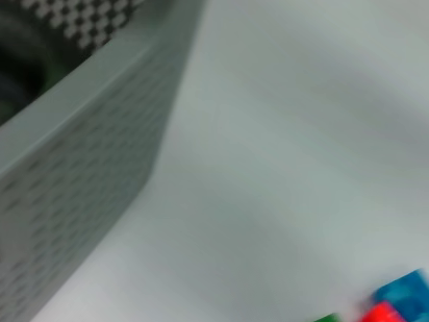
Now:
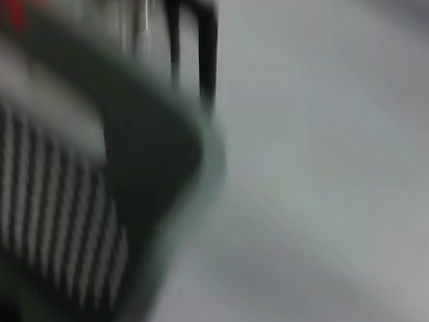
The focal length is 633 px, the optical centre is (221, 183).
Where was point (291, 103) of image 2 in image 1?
out of view
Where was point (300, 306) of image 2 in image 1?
[352, 115]
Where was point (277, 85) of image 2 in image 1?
out of view
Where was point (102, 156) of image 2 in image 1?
out of view
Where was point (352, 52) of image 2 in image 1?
out of view
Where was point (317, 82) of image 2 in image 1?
out of view
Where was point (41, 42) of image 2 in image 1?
out of view
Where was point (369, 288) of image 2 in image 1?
out of view
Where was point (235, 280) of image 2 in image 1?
[283, 82]
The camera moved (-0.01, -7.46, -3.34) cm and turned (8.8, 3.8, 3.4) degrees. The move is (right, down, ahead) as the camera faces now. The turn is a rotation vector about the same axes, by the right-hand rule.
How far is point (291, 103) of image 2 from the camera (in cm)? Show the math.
Same point in image 1: out of view, so can't triangulate
Estimated depth: about 62.7 cm
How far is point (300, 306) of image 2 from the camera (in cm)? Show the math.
Same point in image 1: (352, 115)
Lens distortion: small
With the camera's turn undone = (352, 115) rotated by (-8.8, -3.8, -3.4) degrees = (307, 206)
Parallax in y = 206 - 306 = -100 px
Pixels from centre = 206 - 183 = 23 px
Depth = (focal length * move down - pixels from centre * move ahead) / parallax = (633 * (-7.46) - 23 * (-3.34)) / (-100) = (-4722.18 - (-76.82)) / (-100) = -4645.36 / (-100) = 46.5 cm
